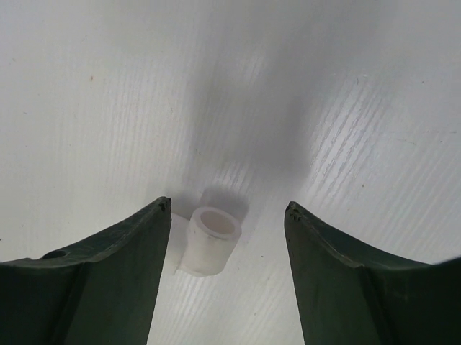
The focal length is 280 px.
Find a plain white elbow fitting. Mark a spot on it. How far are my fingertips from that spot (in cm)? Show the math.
Where the fingertips would meet: pixel (226, 206), depth ≈ 14.9 cm
Plain white elbow fitting: pixel (209, 241), depth ≈ 16.8 cm
Forward = object depth − fingertip depth = 16.8 − 14.9 = 1.9 cm
Right of the fingertips ≈ -1.0 cm
Down from the fingertips ≈ 2.3 cm
Straight-line distance = √(forward² + right² + down²) = √(1.9² + (-1.0)² + 2.3²) = 3.1 cm
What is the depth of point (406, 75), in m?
0.146
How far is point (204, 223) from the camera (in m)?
0.180
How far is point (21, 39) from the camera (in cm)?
17.1
